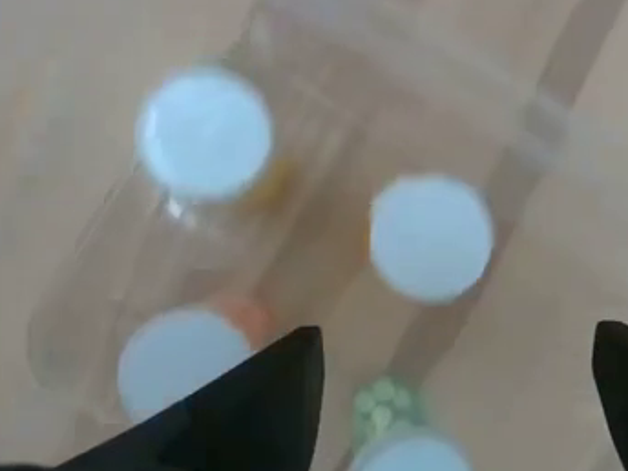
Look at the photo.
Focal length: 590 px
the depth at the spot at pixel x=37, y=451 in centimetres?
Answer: 18.9cm
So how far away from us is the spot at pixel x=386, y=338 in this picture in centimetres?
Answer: 18.8cm
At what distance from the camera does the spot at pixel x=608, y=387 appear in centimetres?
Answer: 9.2cm
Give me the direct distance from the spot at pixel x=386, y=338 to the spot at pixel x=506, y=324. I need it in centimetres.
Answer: 4.0cm
